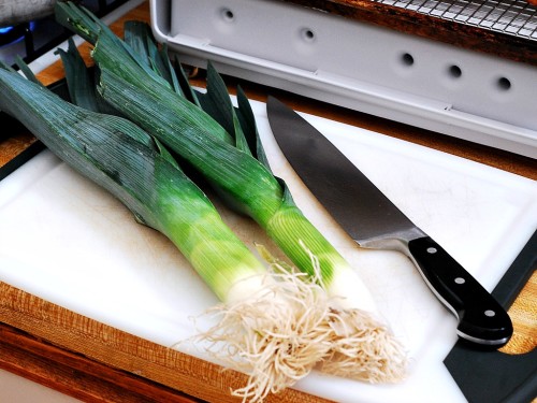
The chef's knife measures forty-one millimetres across.
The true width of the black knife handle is thirty-one millimetres.
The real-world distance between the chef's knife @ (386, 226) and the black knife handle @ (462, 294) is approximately one hundred twelve millimetres.
